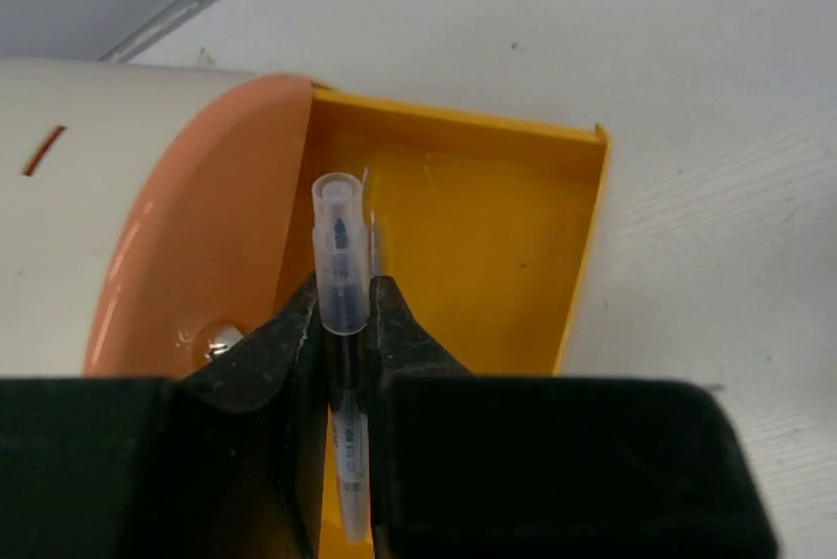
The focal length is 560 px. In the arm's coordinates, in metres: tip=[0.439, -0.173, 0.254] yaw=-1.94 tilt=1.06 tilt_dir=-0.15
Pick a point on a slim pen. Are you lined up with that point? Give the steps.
Slim pen: pixel (337, 234)
Spot straight below the gripper: (466, 294)
Gap right in the image ≈ 0.014 m (measured parallel to the ground, though from here the point appears left of the landing spot)
Gap up in the image ≈ 0.010 m
Image right, in the arm's axes = (cos(yaw), sin(yaw)) = (cos(-1.94), sin(-1.94)) = (-0.361, -0.933)
Image up, in the arm's axes = (-sin(yaw), cos(yaw)) = (0.933, -0.361)
Move = gap right * image right + gap up * image up = 0.014 * (-0.361, -0.933) + 0.010 * (0.933, -0.361) = (0.004, -0.017) m
Goal = tip + move = (0.439, -0.173) + (0.004, -0.017) = (0.443, -0.190) m
Distance to move = sqrt(0.004^2 + (-0.017)^2) = 0.017 m
Lined up (within 0.02 m)? 0.017 < 0.02, so yes
